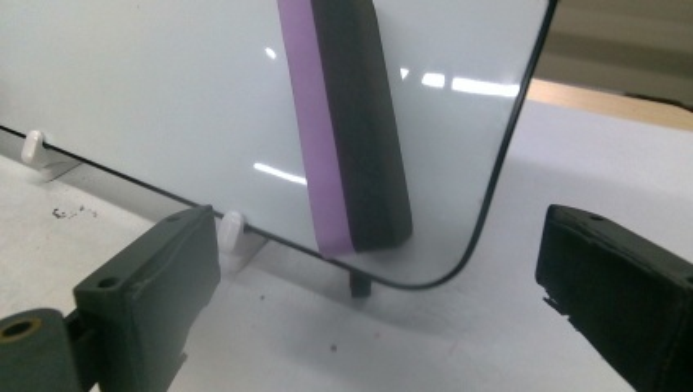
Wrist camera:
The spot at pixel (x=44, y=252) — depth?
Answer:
Approx. 8.1 inches.
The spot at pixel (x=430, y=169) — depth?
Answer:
Approx. 6.1 inches.
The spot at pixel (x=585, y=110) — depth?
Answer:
Approx. 14.2 inches.
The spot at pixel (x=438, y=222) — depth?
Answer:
Approx. 6.1 inches.
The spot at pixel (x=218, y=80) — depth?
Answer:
Approx. 7.6 inches.
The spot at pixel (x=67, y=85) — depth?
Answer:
Approx. 9.0 inches.
